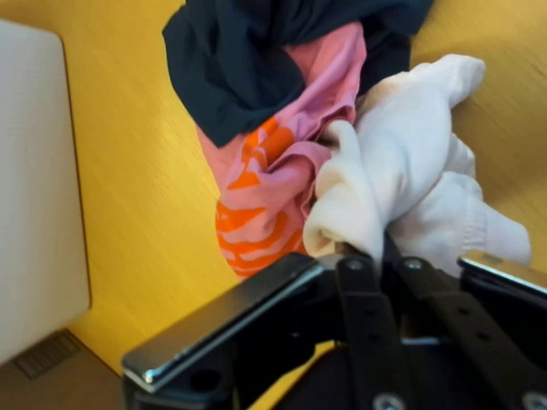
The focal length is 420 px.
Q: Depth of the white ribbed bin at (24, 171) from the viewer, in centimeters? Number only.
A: 49.0
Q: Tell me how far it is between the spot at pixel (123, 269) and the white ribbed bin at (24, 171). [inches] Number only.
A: 6.5
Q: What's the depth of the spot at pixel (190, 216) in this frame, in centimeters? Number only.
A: 49.2
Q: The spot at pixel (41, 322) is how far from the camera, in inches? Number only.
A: 21.0
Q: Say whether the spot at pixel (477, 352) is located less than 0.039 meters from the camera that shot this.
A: No.
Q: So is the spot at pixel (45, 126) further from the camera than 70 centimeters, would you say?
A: No.
